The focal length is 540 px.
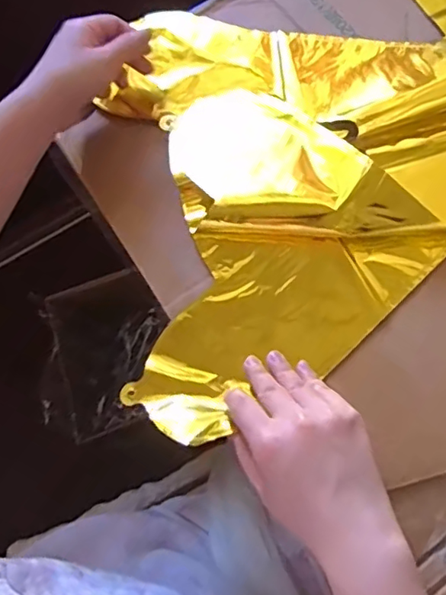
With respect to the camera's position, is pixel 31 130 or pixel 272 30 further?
pixel 272 30

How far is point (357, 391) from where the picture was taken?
407 mm

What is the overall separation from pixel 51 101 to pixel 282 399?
279mm

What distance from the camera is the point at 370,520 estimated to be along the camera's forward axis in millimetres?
333

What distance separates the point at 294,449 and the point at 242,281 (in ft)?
0.479

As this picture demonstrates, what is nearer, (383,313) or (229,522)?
(383,313)

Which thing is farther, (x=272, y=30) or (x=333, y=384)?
(x=272, y=30)

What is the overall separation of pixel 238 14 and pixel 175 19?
63 mm

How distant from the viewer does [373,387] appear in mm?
407

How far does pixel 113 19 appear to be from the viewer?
1.461 ft

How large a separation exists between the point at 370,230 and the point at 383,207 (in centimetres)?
2.1

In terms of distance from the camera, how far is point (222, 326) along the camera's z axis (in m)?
0.436

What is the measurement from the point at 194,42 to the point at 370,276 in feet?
0.951

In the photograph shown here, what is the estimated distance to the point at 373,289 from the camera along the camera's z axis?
1.381ft

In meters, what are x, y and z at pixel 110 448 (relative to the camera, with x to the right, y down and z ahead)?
(-0.200, 0.268, 1.089)

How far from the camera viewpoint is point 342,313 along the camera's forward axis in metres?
0.422

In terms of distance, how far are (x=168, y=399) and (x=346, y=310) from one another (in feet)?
0.488

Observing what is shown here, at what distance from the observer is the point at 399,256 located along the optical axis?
423 millimetres

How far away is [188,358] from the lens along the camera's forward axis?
433 mm

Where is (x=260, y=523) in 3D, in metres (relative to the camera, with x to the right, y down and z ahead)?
(0.037, 0.201, 0.532)

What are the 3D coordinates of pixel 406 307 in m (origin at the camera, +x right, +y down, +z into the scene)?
(0.143, 0.008, 0.415)
